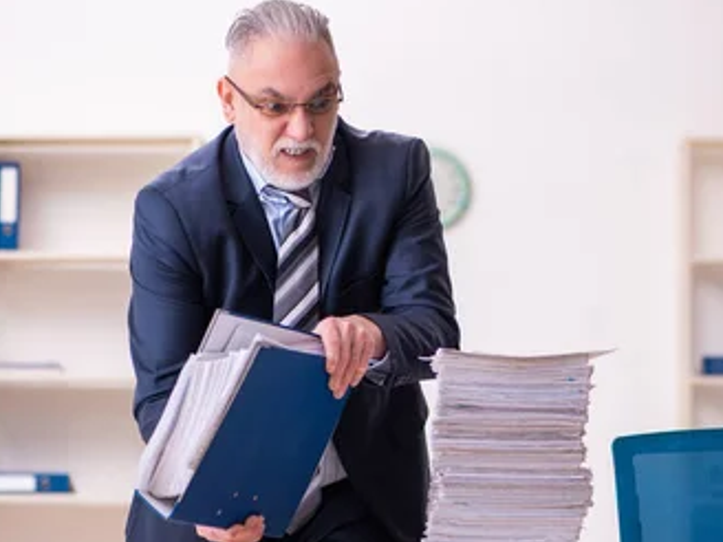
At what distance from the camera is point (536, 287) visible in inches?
235

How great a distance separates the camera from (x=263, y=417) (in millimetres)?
2271

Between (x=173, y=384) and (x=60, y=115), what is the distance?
3672 millimetres

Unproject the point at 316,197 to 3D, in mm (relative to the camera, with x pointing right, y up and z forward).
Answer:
(-68, 111, 2726)

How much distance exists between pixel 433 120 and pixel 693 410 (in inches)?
50.6

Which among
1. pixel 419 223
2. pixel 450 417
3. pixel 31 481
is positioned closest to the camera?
pixel 450 417

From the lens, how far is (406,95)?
6.00 m

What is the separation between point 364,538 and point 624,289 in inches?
133

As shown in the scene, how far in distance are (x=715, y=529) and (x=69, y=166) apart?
3.57m

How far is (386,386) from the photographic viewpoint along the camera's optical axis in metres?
2.54

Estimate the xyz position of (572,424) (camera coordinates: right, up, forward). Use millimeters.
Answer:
(279, -203, 2383)

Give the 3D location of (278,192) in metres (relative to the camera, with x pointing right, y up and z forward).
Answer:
(-0.12, 0.12, 2.70)

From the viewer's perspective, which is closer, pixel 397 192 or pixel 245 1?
pixel 397 192

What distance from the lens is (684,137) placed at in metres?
5.87

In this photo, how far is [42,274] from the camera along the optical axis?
6.12m

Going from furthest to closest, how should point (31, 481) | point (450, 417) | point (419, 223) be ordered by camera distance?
point (31, 481) > point (419, 223) > point (450, 417)

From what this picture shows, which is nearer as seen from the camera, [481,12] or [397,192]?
[397,192]

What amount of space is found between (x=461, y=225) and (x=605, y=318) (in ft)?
1.86

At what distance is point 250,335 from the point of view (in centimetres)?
231

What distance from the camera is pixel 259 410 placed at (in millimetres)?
2260

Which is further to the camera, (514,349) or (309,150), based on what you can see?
(514,349)

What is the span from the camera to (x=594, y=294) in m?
5.95

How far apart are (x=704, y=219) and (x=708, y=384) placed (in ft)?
2.01
